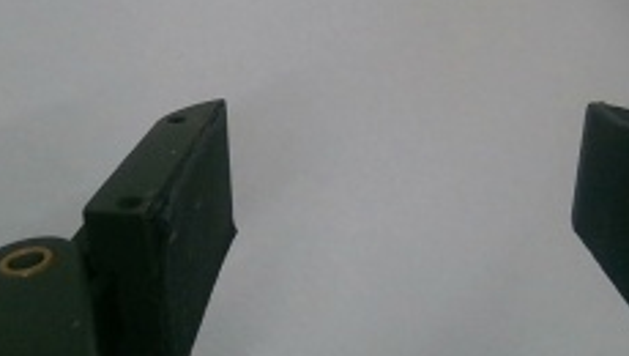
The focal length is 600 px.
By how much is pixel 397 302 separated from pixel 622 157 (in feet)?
0.327

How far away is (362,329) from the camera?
173mm

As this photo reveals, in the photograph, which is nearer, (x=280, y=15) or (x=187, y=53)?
(x=187, y=53)

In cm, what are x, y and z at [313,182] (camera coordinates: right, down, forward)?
(0.0, 0.1, 18.6)

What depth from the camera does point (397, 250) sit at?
188 mm

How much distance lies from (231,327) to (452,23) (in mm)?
154

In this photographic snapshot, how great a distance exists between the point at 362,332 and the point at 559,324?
74 millimetres

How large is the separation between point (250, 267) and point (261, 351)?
0.074 ft

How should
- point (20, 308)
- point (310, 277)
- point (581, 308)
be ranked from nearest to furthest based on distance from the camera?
point (20, 308)
point (310, 277)
point (581, 308)

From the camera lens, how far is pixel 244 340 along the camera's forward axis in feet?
0.522

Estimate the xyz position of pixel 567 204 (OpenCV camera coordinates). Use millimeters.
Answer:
(97, 10, 225)

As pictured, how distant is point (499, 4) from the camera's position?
0.259 metres

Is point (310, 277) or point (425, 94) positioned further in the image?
point (425, 94)

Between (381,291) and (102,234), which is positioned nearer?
(102,234)

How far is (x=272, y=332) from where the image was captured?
0.534 ft

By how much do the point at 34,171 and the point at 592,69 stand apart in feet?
0.768

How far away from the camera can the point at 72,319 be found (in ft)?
0.207

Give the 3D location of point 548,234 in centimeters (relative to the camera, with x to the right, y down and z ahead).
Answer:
(8.6, 2.0, 21.4)

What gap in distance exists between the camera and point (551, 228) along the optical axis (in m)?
0.216

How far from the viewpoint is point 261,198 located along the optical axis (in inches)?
6.97

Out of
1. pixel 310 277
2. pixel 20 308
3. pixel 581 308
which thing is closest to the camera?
pixel 20 308

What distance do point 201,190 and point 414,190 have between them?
121mm

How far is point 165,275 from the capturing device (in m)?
0.075
